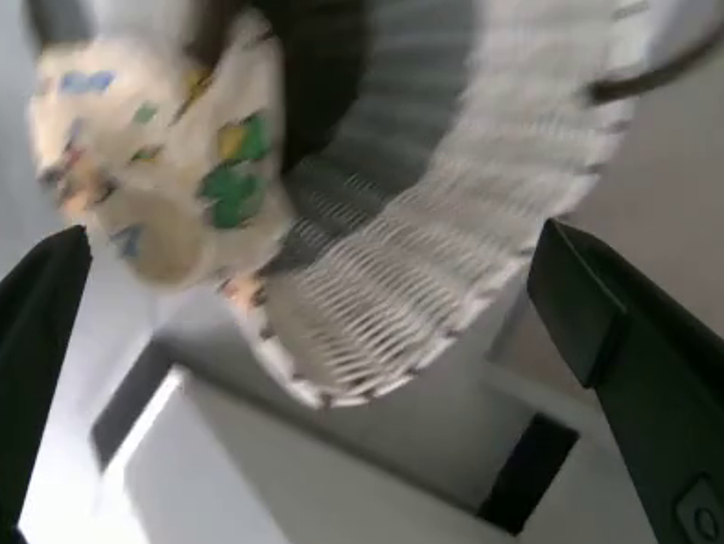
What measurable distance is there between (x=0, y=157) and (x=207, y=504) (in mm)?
418

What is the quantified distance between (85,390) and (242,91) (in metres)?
0.62

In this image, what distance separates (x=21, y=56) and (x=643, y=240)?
3.050 ft

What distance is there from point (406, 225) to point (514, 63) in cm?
14.8

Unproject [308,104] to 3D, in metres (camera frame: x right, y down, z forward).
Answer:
(-0.056, -0.176, 0.619)

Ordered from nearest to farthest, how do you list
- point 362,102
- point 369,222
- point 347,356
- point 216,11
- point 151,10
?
point 216,11 < point 151,10 < point 347,356 < point 369,222 < point 362,102

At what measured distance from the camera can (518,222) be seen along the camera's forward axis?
411mm

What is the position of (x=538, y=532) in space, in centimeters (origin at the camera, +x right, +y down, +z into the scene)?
(29.8, 44.5, 108.3)

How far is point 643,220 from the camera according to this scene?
102.9cm

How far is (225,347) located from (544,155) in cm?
52.3

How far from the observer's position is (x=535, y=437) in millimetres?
1191

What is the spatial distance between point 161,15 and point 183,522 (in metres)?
0.46

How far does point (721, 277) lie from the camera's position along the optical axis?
3.044 ft

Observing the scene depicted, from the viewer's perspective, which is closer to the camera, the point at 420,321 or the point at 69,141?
the point at 69,141

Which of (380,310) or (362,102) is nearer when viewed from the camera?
(380,310)

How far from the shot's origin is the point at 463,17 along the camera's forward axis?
51.3 centimetres

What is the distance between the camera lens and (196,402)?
2.055 ft

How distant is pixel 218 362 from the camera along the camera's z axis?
80.6 cm

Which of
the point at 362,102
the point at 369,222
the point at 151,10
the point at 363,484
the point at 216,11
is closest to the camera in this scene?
the point at 216,11

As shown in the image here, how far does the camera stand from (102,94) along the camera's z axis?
8.15 inches

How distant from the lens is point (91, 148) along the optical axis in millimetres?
216

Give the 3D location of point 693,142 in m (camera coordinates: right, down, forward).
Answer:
(0.526, -0.208, 1.035)
